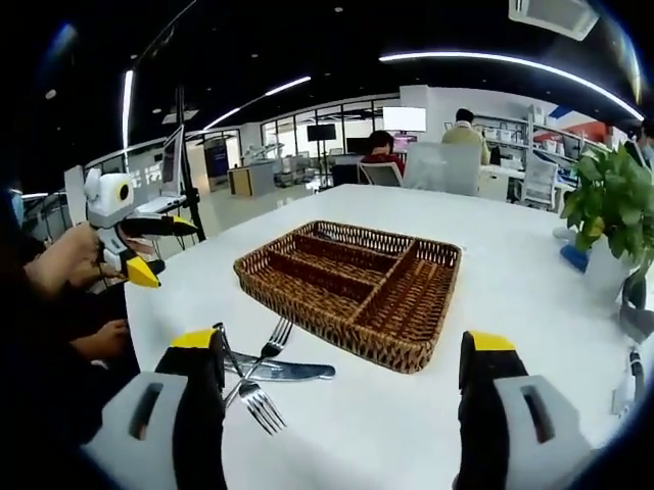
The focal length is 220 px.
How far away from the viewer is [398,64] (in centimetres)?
325.0

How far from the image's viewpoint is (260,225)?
68.8cm

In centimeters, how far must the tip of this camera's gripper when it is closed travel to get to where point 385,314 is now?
18.1

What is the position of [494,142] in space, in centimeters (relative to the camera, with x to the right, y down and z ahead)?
(315.7, -192.5, 322.2)

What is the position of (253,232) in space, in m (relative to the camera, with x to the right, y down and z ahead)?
(-0.262, -0.015, 0.635)

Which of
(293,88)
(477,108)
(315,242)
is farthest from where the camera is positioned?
(293,88)

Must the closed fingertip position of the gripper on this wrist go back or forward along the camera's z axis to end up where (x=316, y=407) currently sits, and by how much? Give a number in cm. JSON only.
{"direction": "forward", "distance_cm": 4.1}

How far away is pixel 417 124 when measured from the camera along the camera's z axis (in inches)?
101.84

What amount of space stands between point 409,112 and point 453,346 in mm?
3102

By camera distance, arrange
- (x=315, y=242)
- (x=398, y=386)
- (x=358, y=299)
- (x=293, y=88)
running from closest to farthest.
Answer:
1. (x=398, y=386)
2. (x=358, y=299)
3. (x=315, y=242)
4. (x=293, y=88)

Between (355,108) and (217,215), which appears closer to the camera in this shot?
(217,215)

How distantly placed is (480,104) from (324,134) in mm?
3513

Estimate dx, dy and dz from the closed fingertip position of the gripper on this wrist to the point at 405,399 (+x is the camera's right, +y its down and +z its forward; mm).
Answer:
(59, 116, 44)

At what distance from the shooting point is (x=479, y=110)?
10.802ft

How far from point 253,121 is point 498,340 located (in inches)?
266.88

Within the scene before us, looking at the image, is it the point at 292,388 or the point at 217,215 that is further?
the point at 217,215

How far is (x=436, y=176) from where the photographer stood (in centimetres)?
106.6

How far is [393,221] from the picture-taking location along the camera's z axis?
642 millimetres

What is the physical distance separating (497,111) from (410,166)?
416.3cm

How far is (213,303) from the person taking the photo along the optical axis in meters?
0.333

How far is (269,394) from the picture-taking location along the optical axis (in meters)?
0.180

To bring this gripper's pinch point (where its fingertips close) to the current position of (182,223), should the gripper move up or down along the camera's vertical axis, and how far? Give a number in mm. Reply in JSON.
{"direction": "up", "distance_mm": 78}

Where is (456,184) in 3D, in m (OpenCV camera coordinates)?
(0.625, -0.281, 1.001)

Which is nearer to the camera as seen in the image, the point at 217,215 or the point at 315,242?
the point at 315,242

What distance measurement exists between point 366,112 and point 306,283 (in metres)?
5.672

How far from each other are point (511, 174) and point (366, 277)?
3060 millimetres

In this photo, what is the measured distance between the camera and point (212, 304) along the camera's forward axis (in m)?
0.329
